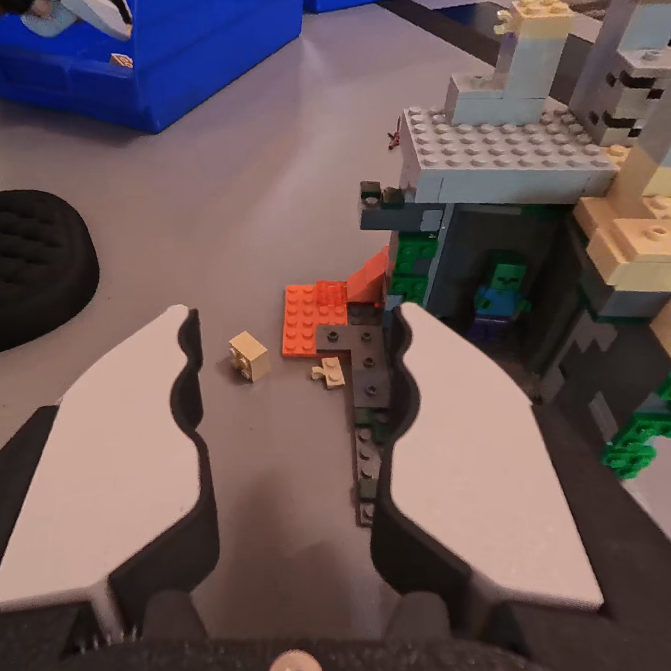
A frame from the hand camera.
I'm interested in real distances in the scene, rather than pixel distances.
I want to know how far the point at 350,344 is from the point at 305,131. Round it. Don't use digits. twenty-three centimetres
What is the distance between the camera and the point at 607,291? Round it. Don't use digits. fifteen centimetres
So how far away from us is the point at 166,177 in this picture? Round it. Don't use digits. thirty-four centimetres
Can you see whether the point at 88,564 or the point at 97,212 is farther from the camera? the point at 97,212
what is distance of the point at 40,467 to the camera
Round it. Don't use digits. seven centimetres
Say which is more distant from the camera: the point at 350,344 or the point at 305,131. the point at 305,131
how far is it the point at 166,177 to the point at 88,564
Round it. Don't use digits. thirty-two centimetres
